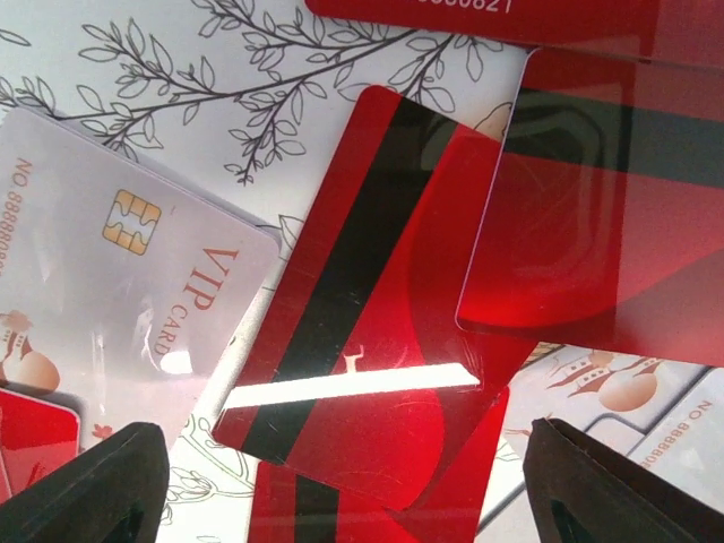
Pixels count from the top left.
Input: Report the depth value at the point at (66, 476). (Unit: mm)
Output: Somewhere near 68mm.
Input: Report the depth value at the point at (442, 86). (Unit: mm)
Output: Somewhere near 84mm.
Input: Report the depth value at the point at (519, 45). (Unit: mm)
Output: Somewhere near 82mm.
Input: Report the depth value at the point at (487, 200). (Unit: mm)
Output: Somewhere near 92mm.
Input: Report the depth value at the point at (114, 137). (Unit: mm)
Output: Somewhere near 86mm.
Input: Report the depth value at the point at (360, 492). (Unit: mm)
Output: Somewhere near 124mm.
